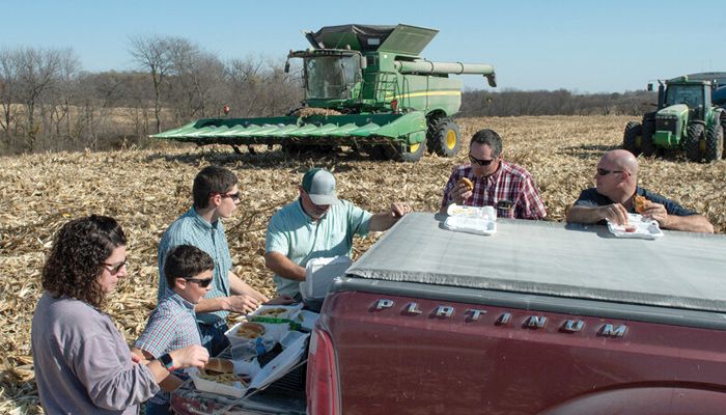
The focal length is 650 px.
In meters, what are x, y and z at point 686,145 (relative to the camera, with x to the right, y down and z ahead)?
(8.37, -1.60, 16.81)

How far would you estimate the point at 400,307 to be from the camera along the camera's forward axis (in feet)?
7.73

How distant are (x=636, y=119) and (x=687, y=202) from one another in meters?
35.9

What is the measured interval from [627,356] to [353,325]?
3.10 ft

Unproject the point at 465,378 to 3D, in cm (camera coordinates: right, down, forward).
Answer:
(36, 60, 229)

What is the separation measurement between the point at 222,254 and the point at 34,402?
1619 mm

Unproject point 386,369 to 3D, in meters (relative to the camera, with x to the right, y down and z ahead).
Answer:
(0.08, 0.59, 2.35)

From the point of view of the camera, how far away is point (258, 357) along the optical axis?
3.47 metres

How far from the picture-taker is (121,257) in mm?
2809

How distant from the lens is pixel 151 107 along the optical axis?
4359 cm

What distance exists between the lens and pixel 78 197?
10281 millimetres

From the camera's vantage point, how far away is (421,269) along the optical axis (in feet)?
8.46

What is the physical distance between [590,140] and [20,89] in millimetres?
33071

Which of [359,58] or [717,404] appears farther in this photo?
[359,58]

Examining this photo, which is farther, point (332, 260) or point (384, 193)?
point (384, 193)

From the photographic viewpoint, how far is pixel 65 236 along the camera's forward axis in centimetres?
272

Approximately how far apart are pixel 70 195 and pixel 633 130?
15167 mm

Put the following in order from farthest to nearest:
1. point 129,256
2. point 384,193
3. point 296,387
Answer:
point 384,193
point 129,256
point 296,387

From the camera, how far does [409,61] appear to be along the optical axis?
19.3 m

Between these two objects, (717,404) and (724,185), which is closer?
(717,404)

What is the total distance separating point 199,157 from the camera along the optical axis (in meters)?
16.9

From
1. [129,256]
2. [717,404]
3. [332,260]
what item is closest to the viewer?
[717,404]

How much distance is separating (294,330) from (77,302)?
1.26 meters
